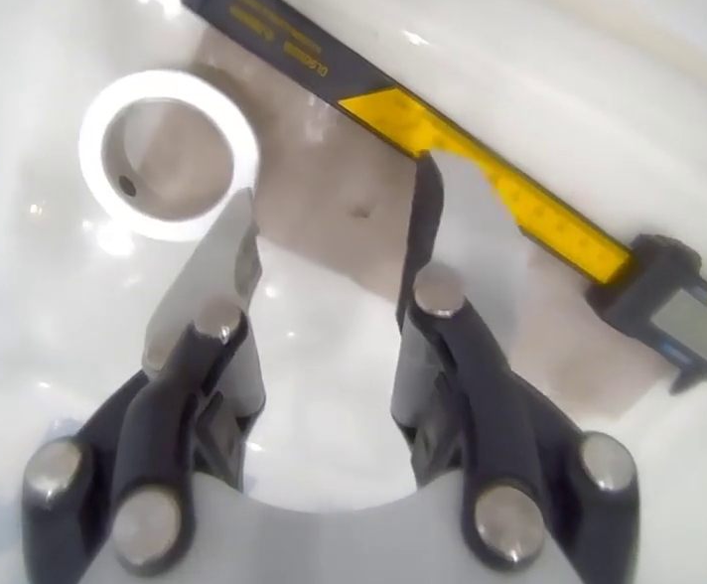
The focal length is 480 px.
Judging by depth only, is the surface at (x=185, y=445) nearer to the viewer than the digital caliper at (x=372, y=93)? yes
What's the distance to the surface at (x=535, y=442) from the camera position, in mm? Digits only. 73
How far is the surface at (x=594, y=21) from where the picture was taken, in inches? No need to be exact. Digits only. 5
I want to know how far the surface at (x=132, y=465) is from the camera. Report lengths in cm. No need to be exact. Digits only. 7
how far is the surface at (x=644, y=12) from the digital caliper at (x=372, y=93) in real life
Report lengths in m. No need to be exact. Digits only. 0.09
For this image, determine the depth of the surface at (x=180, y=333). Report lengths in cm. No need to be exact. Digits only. 9
